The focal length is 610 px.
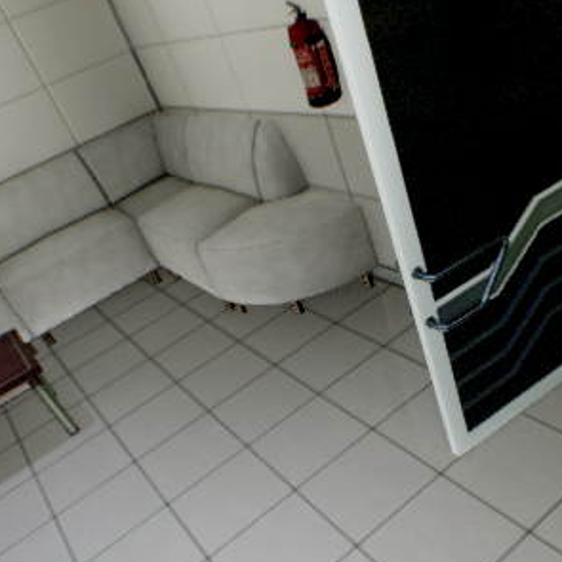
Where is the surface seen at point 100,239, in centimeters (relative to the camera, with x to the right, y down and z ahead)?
(-143, -28, 532)

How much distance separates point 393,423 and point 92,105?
4.30m

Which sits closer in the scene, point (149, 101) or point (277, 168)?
point (277, 168)

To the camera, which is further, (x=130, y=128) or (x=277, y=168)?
(x=130, y=128)

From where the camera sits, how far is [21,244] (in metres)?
5.61

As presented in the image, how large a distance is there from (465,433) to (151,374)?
2.43 m

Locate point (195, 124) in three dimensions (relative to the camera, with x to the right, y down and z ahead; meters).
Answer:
(-0.64, -1.17, 5.27)

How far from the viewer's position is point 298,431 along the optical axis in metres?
3.18

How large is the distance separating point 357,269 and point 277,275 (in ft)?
1.73

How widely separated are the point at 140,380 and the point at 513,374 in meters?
2.63

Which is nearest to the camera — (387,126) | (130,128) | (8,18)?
(387,126)

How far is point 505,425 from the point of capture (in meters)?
2.66

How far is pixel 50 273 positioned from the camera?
16.9 feet

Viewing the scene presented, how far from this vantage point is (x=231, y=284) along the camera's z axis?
4294mm

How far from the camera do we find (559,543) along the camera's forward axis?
204cm

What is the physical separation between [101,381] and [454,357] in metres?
2.87

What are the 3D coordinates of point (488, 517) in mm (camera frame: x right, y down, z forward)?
(842, 958, 2262)

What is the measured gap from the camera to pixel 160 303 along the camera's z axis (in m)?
5.26

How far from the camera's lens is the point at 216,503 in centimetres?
293

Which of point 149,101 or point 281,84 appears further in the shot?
point 149,101

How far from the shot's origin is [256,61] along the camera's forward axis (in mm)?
4320

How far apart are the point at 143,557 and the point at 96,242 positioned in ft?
10.0

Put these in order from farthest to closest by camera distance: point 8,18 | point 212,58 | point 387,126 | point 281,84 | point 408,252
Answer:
point 8,18
point 212,58
point 281,84
point 408,252
point 387,126
